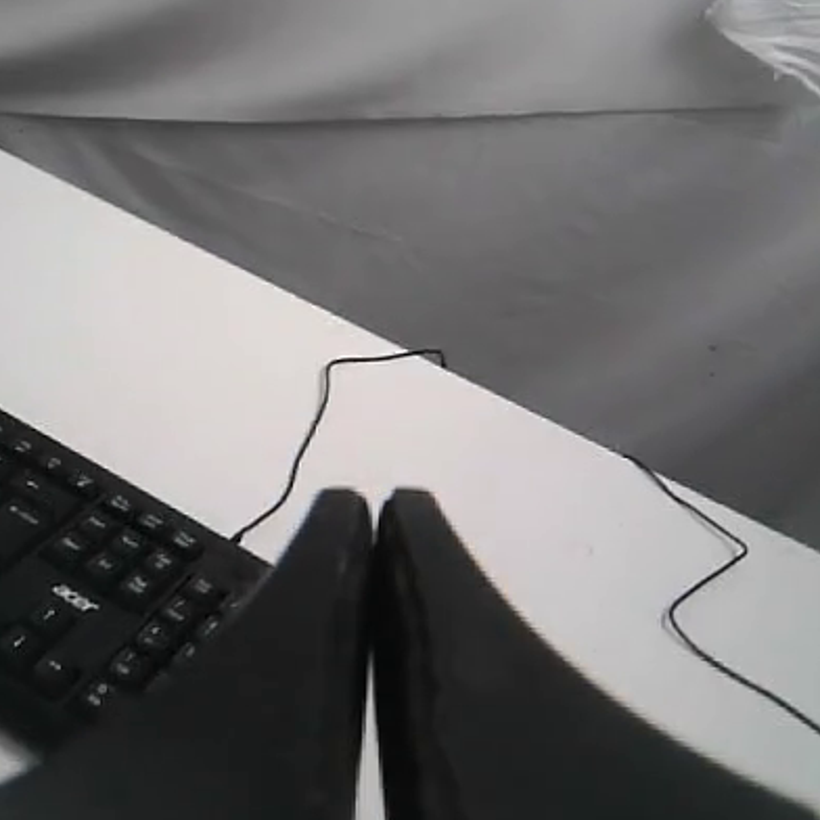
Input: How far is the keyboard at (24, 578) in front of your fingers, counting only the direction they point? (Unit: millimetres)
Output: 297 mm
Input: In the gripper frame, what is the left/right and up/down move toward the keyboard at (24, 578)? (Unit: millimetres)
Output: 149 mm to the left, 193 mm down
